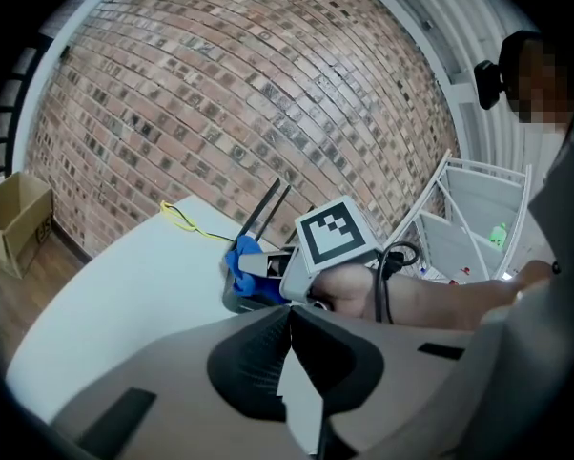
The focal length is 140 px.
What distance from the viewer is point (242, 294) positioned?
19.8 centimetres

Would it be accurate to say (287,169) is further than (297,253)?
Yes

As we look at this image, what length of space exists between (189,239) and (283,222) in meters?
0.383

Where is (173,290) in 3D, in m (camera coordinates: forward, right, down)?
(0.173, -0.169, 0.089)

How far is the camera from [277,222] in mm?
604

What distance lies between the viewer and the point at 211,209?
1.619ft

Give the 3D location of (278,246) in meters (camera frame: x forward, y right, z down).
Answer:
(0.650, -0.037, 0.076)

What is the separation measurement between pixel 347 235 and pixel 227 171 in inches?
19.46

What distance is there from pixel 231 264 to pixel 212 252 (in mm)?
111

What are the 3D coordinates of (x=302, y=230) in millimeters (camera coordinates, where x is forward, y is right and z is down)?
(152, 17, 0)

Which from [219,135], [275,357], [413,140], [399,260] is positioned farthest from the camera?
[413,140]

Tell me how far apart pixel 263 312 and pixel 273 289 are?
0.361ft

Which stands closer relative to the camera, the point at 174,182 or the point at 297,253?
the point at 297,253

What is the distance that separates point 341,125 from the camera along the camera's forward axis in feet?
1.634

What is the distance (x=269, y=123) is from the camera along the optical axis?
447 millimetres

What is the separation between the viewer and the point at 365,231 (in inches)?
4.78

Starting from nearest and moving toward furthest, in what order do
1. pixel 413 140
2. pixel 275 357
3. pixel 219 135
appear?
pixel 275 357
pixel 219 135
pixel 413 140

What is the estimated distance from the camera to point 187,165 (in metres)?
0.435

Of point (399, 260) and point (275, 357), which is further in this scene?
point (399, 260)

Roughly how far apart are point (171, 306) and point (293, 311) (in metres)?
0.177

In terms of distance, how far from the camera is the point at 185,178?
450 mm

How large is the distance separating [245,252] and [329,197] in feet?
1.609

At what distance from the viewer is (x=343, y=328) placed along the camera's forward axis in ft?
0.211
